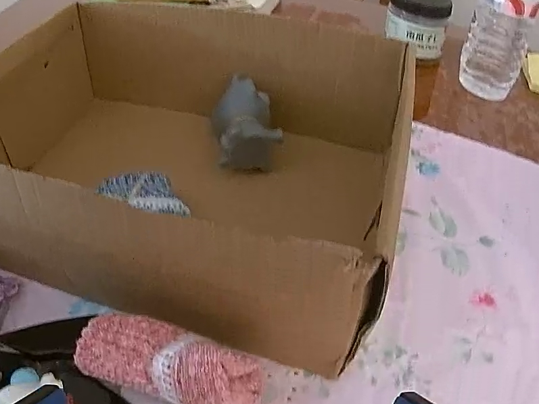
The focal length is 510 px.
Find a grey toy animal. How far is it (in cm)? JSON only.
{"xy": [239, 119], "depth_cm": 35.7}
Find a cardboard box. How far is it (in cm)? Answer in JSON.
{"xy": [276, 269], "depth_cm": 20.9}
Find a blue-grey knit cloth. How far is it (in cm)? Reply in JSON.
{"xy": [145, 190], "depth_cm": 31.2}
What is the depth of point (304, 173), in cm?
37.7
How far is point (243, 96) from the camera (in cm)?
36.3
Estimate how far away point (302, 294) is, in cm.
21.8
